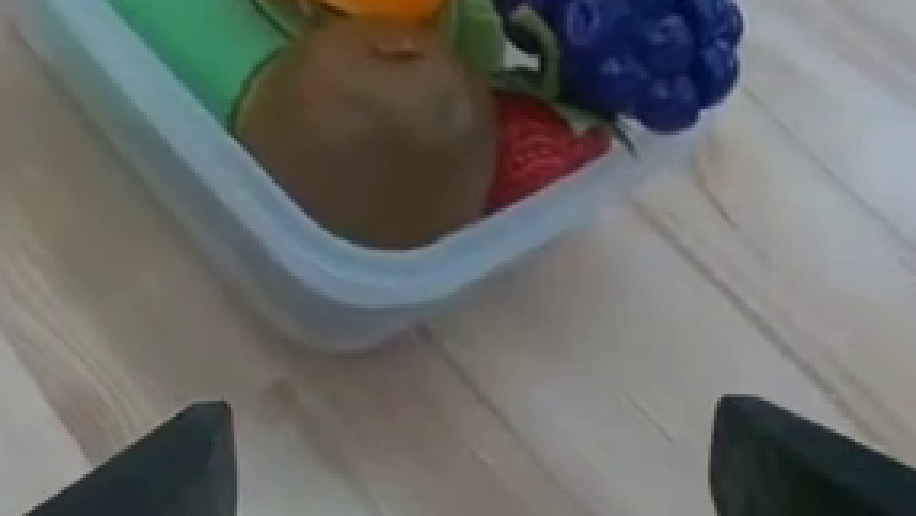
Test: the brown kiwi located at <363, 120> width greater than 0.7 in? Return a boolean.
true
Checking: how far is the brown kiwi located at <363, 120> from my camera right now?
around 18.5 cm
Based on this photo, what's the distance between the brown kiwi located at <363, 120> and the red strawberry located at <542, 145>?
around 4.3 cm
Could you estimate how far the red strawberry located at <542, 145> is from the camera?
around 20.9 cm
